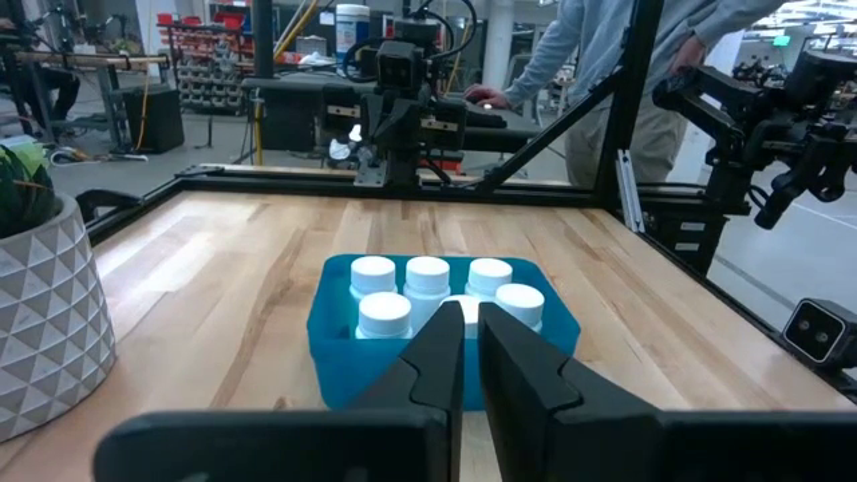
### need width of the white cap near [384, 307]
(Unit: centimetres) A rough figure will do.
3 cm

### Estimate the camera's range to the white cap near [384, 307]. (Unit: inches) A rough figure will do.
12 in

